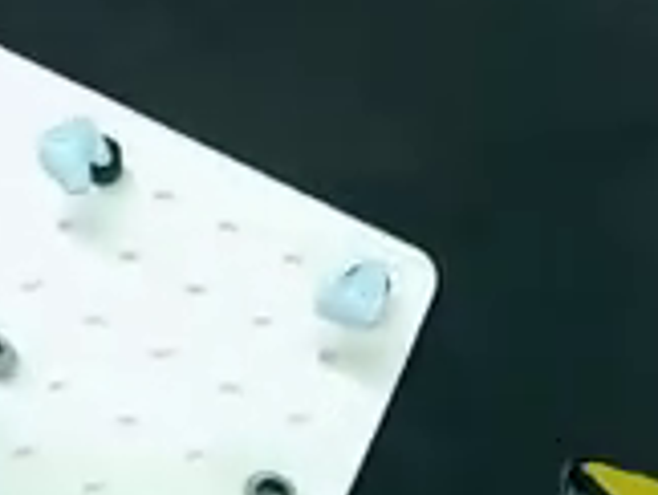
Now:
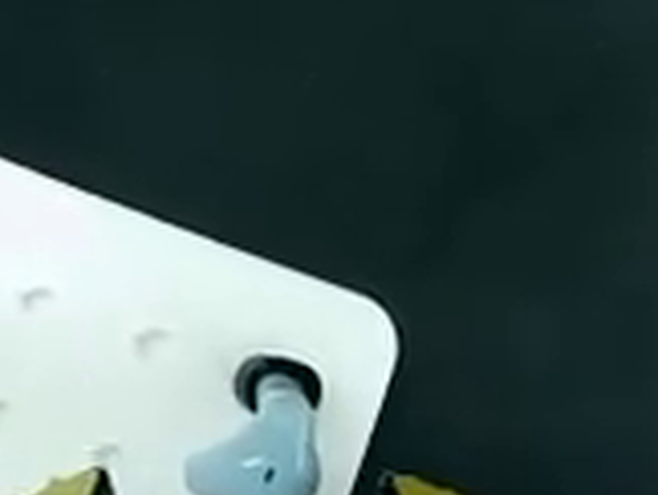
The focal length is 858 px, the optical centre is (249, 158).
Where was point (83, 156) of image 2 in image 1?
[256, 156]
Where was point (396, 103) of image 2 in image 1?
[444, 145]
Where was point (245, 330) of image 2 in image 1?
[348, 261]
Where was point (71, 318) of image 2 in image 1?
[245, 240]
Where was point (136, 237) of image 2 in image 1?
[287, 199]
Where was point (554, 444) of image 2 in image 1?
[539, 365]
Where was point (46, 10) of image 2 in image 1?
[238, 72]
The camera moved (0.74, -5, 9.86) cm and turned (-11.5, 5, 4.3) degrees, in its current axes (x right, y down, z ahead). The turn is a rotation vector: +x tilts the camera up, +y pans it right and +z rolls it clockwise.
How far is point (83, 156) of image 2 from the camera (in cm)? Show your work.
In image 1: (256, 156)
Lens distortion: small
With the camera's turn undone = (256, 156) rotated by (11.5, -5, -4.3) degrees = (173, -17)
Disparity in y = -17 − 156 = -173 px
Pixels from centre = -17 − 158 = -175 px
Depth = (focal length × move down − pixels from centre × move ahead) / disparity = (858 × (-5) − (-175) × 9.86) / (-173) = (-4290 − (-1725.5)) / (-173) = -2564.5 / (-173) = 14.8 cm
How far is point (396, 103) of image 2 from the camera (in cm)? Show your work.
In image 1: (444, 145)
Lens distortion: small
With the camera's turn undone = (444, 145) rotated by (11.5, -5, -4.3) degrees = (362, -41)
Disparity in y = -41 − 103 = -144 px
Pixels from centre = -41 − 158 = -199 px
Depth = (focal length × move down − pixels from centre × move ahead) / disparity = (858 × (-5) − (-199) × 9.86) / (-144) = (-4290 − (-1962.14)) / (-144) = -2327.86 / (-144) = 16.2 cm
